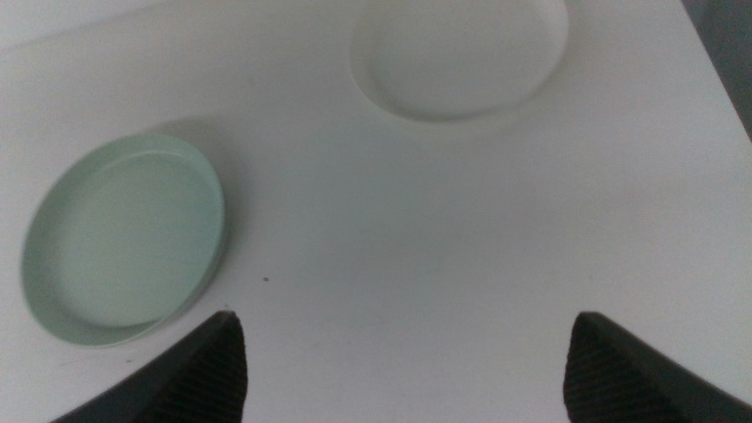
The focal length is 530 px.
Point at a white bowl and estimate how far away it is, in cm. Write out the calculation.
Position in the image: (462, 53)
Edge pixels: (350, 61), (559, 61)
Size in the image = 559 - 350 = 209 px
Physical size ≈ 17.6 cm
Depth = focal length × physical size / size in the image = 530 × 17.6 / 209 = 44.6 cm
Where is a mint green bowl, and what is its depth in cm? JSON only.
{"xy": [123, 239], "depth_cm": 46.8}
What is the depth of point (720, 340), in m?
0.343
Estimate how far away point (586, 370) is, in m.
0.107
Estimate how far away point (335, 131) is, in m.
0.468
